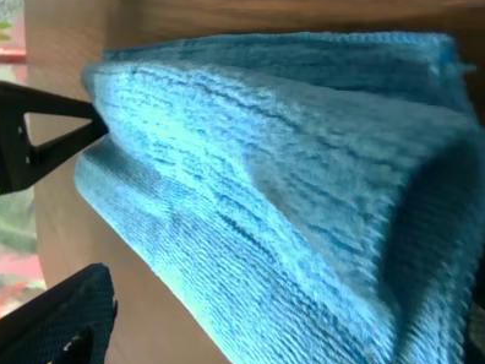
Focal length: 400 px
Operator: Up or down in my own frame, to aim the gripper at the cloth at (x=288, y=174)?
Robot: Up.
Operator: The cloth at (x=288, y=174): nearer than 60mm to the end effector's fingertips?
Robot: Yes.
